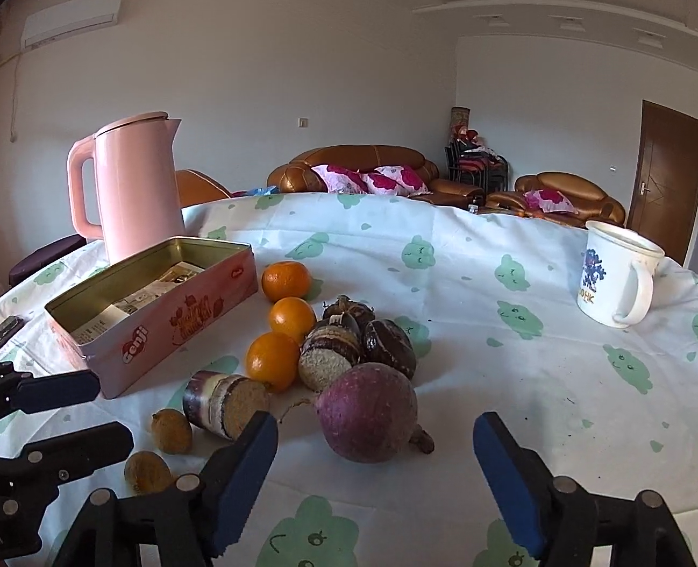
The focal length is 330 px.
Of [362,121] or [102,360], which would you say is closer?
[102,360]

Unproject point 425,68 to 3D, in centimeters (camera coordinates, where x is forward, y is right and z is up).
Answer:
(355.8, 90.3, 284.9)

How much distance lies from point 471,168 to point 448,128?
0.941m

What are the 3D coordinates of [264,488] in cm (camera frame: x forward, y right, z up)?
(13.6, -4.4, -9.9)

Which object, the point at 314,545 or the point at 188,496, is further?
the point at 314,545

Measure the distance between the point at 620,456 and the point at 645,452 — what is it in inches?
1.04

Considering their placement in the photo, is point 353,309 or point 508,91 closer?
point 353,309

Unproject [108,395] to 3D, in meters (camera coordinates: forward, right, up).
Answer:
(0.187, -0.182, -0.074)

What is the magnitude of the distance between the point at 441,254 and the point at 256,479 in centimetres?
37.7

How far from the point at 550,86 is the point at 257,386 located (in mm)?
4650

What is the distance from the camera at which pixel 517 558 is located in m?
0.092

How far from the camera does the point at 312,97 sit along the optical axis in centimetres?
279.2

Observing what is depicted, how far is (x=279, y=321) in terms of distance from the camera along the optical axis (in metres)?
0.240

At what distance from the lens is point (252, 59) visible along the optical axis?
2.280 meters

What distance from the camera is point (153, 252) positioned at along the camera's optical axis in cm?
35.8

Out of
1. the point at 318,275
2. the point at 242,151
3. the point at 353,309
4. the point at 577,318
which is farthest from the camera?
the point at 242,151

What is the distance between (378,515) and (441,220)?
1.257 feet

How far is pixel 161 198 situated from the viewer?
0.417m

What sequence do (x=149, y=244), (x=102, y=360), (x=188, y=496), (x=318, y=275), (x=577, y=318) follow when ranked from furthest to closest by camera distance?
(x=149, y=244)
(x=318, y=275)
(x=577, y=318)
(x=102, y=360)
(x=188, y=496)

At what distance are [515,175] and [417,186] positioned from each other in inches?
68.88

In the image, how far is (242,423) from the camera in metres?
0.160

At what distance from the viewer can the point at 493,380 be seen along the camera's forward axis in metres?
0.204

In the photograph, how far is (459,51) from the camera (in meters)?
3.777
